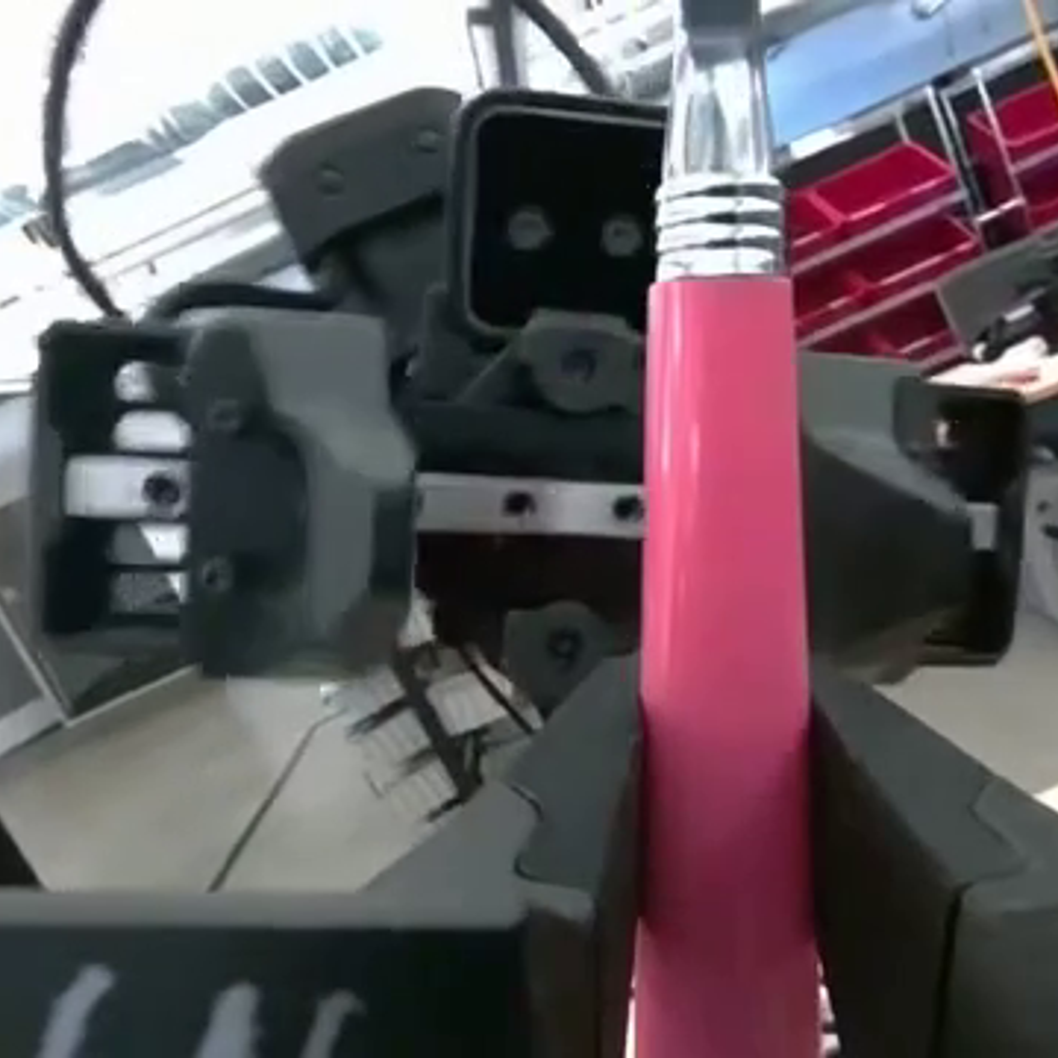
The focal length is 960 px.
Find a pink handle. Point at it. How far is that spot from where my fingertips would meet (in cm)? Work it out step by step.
Where the fingertips would meet: pixel (698, 697), depth ≈ 10.9 cm
Pink handle: pixel (730, 950), depth ≈ 8.7 cm
Forward = object depth − fingertip depth = 8.7 − 10.9 = -2.2 cm
Right of the fingertips ≈ 0.1 cm
Down from the fingertips ≈ 2.0 cm
Total distance = √(forward² + right² + down²) = √((-2.2)² + 0.1² + 2.0²) = 3.0 cm
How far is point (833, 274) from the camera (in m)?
4.633
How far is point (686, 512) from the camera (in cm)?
9.2
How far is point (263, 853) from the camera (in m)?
3.789
